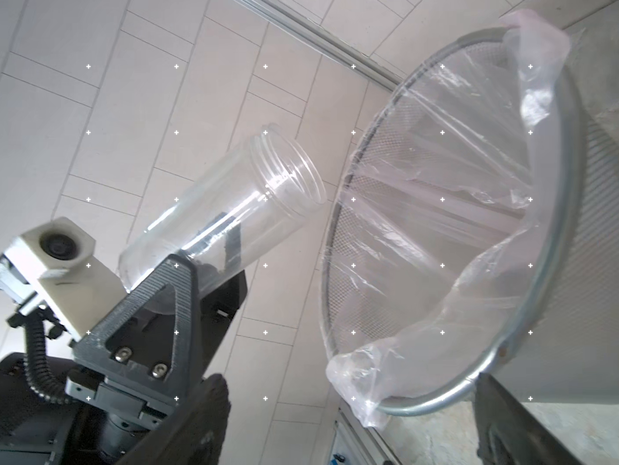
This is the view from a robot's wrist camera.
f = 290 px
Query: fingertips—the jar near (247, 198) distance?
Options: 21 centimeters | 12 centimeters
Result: 12 centimeters
